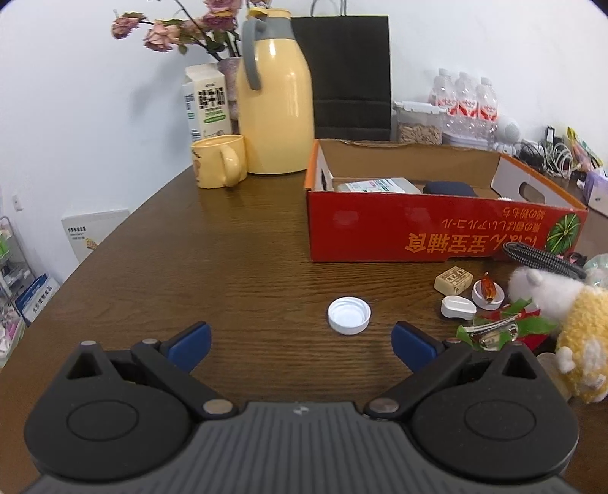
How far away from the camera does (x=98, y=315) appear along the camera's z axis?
215 millimetres

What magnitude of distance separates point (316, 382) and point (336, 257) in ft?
0.407

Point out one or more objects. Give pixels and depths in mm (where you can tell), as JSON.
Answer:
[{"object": "white wall", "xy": [76, 95]}, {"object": "yellow jug", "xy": [274, 110], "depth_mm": 431}]

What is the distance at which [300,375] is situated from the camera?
16.8cm

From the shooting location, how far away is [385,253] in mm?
250

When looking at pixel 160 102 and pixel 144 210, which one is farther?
pixel 160 102

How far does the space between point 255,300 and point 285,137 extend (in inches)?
13.06

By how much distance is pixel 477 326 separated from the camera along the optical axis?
15.5 cm

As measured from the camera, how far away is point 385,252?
0.249m

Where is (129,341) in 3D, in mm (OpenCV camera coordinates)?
(-140, 71, 191)

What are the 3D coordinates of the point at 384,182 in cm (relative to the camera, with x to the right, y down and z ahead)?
(9.5, -8.3, 31.3)

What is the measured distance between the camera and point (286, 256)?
11.03 inches

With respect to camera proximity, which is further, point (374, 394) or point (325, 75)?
point (325, 75)

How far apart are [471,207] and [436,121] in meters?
0.417

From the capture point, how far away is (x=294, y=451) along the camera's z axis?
0.148 feet

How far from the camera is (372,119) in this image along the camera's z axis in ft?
1.813

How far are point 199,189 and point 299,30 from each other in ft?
1.315

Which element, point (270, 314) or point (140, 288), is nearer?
point (270, 314)
